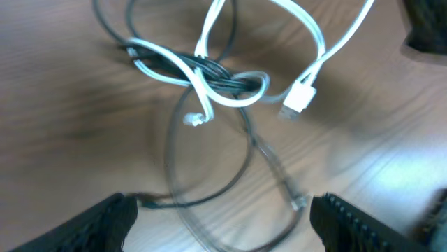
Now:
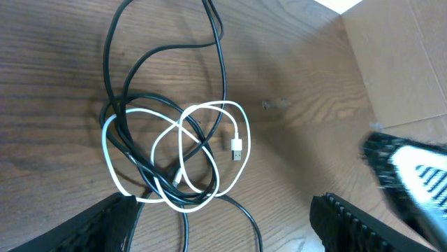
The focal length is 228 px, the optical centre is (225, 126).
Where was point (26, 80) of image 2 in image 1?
[46, 78]
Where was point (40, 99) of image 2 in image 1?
[61, 89]
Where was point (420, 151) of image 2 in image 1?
moved
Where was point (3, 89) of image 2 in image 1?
[35, 89]
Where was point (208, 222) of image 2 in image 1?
[228, 146]
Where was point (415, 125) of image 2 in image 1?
out of view
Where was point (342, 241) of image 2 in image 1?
on the gripper
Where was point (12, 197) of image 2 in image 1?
[71, 158]
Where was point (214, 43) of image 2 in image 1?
out of view
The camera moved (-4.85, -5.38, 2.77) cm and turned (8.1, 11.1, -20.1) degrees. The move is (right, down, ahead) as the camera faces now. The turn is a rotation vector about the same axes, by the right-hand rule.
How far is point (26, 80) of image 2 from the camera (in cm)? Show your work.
In image 1: (46, 78)
Lens distortion: small
With the camera's turn undone = (46, 78) rotated by (-8.1, -11.1, 20.1) degrees = (0, 30)
Disparity in y = 30 - 80 = -50 px
Pixels from centre = 30 - 126 = -96 px
Depth = (focal length * move down - pixels from centre * move ahead) / disparity = (228 * (-5.38) - (-96) * 2.77) / (-50) = (-1226.64 - (-265.92)) / (-50) = -960.72 / (-50) = 19.2 cm
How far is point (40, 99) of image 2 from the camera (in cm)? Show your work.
In image 1: (61, 89)
Lens distortion: small
With the camera's turn undone = (61, 89) rotated by (-8.1, -11.1, 20.1) degrees = (13, 48)
Disparity in y = 48 - 99 = -51 px
Pixels from centre = 48 - 126 = -78 px
Depth = (focal length * move down - pixels from centre * move ahead) / disparity = (228 * (-5.38) - (-78) * 2.77) / (-51) = (-1226.64 - (-216.06)) / (-51) = -1010.58 / (-51) = 19.8 cm
